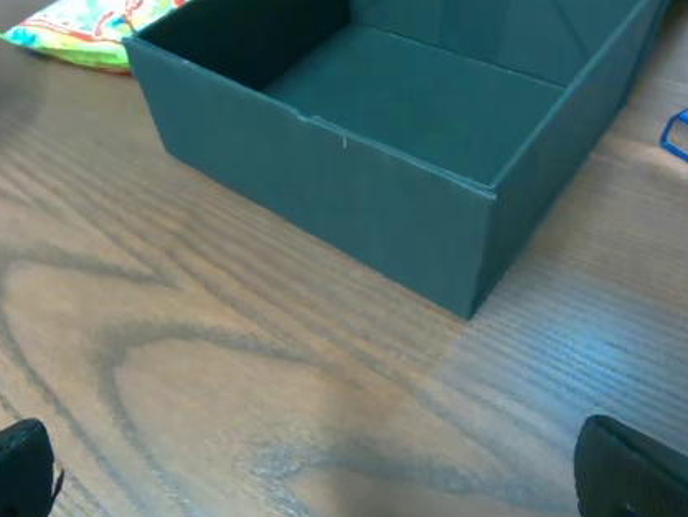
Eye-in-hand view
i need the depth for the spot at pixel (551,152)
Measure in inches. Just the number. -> 8.8
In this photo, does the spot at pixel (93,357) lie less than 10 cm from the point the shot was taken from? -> No.
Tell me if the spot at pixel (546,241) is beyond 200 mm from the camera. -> Yes.
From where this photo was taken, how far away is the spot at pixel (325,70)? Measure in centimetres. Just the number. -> 35.7
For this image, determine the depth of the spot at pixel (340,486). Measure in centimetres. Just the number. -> 19.8
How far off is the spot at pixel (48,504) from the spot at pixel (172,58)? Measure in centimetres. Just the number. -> 19.7
